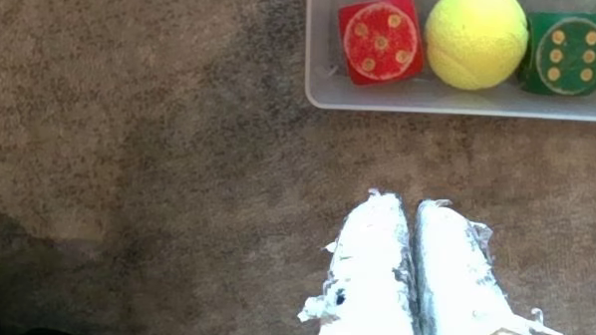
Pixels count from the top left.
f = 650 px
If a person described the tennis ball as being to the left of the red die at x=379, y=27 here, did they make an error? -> Yes.
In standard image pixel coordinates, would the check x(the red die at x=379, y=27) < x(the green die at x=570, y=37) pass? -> Yes.
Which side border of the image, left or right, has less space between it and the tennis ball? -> Right.
